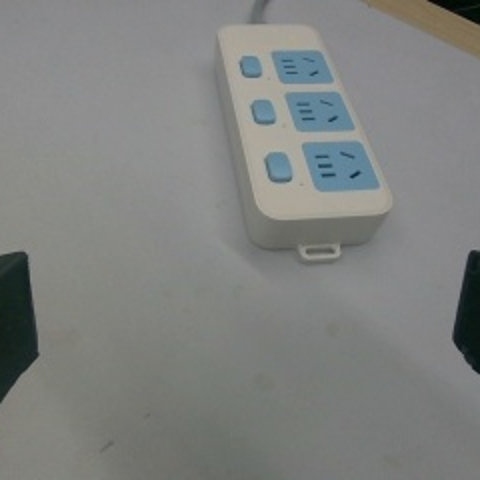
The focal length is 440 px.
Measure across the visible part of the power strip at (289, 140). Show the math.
True size ≈ 7.3 cm
Edges: (233, 152), (361, 127)
Size in the image = √((361 - 233)² + (152 - 127)²) = 130 px
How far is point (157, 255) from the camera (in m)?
0.223
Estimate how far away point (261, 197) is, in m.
0.212
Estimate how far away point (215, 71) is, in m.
0.311
